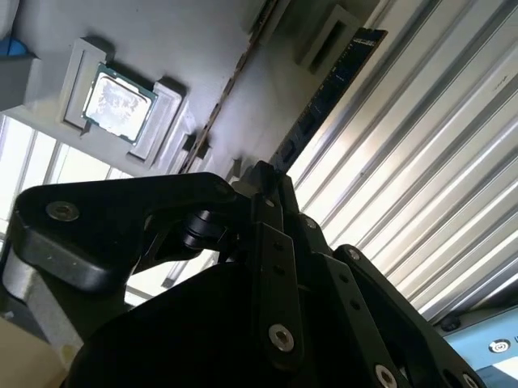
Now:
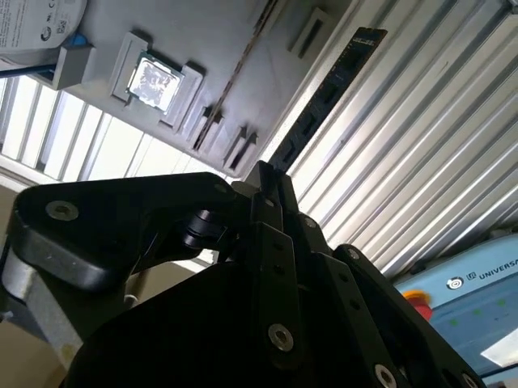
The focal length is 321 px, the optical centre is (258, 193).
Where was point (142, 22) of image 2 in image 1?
[99, 25]
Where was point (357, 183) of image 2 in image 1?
[379, 224]
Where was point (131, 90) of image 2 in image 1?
[88, 115]
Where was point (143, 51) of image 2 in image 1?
[101, 64]
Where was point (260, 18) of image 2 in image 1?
[258, 21]
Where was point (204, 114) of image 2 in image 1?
[185, 144]
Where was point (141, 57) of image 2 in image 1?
[98, 72]
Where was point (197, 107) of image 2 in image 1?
[178, 135]
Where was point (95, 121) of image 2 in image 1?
[48, 152]
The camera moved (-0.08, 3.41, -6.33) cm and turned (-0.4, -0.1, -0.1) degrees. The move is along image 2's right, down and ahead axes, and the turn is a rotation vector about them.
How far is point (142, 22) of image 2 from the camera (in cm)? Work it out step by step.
Same point in image 1: (99, 25)
Lens distortion: small
Without the rotation = (99, 25) rotated by (0.4, 0.1, 0.1) degrees = (99, 22)
Shift in x = 99 - 142 = -43 px
Pixels from centre = 99 - 258 = -159 px
Depth = (focal length * move right - pixels from centre * move ahead) / shift = (321 * (-0.08) - (-159) * (-6.33)) / (-43) = (-25.68 - 1006.47) / (-43) = -1032.15 / (-43) = 24.0 cm
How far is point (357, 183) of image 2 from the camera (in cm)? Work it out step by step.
Same point in image 1: (379, 224)
Lens distortion: small
Without the rotation = (379, 224) rotated by (0.4, 0.1, 0.1) degrees = (380, 222)
Shift in y = 222 - 183 = 39 px
Pixels from centre = 222 - 193 = 29 px
Depth = (focal length * move down - pixels from centre * move ahead) / shift = (321 * 3.41 - 29 * (-6.33)) / 39 = (1094.61 - (-183.57)) / 39 = 1278.18 / 39 = 32.8 cm
